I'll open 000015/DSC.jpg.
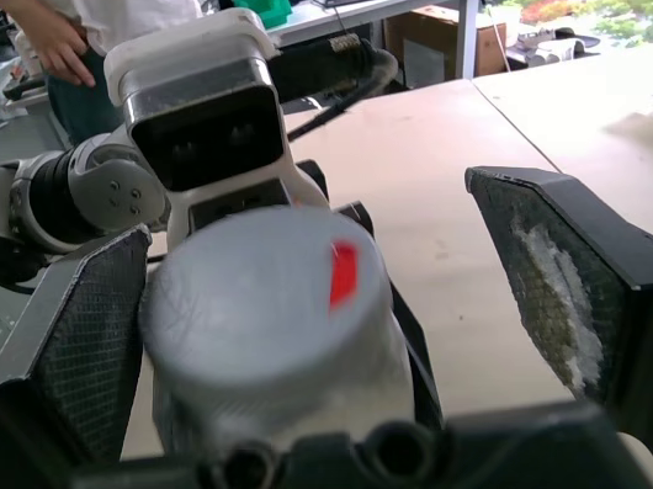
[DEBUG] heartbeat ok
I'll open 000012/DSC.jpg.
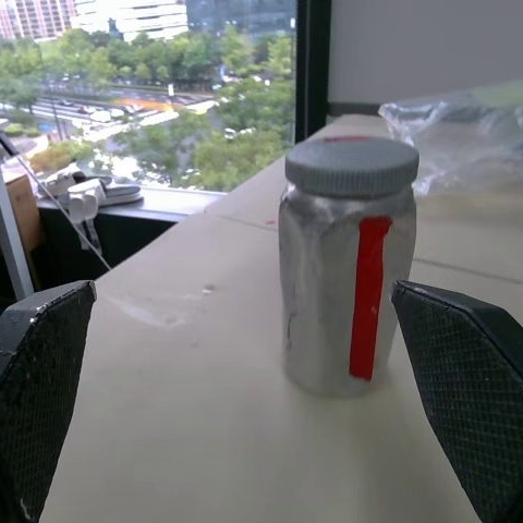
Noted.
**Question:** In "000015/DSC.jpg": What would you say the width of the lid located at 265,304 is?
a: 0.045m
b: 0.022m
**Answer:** a

